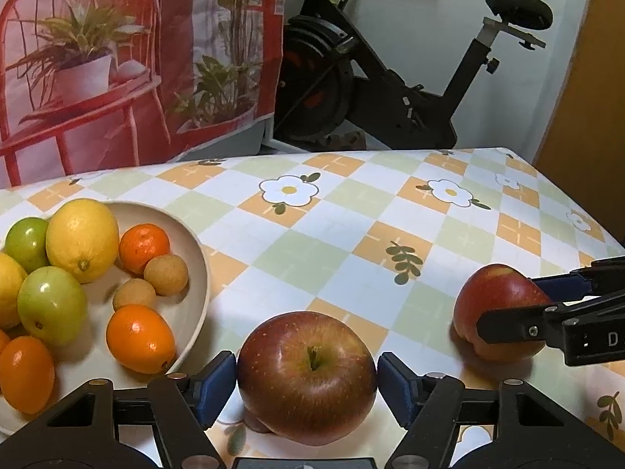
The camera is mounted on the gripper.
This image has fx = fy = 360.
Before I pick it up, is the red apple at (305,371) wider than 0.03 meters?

Yes

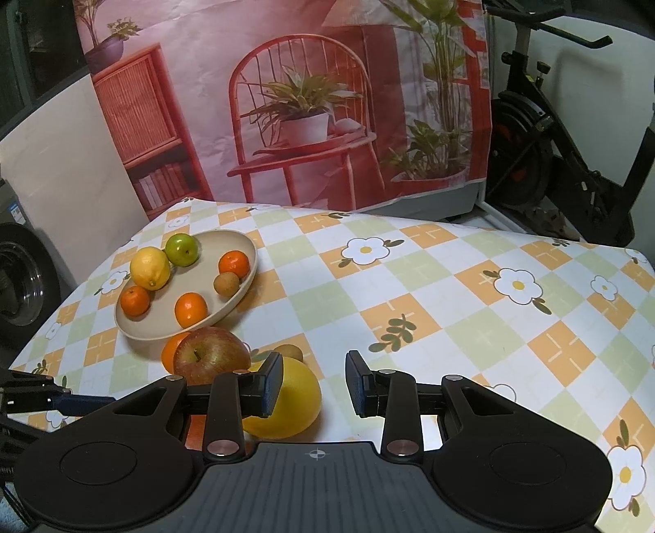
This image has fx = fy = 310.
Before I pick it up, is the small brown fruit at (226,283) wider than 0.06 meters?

No

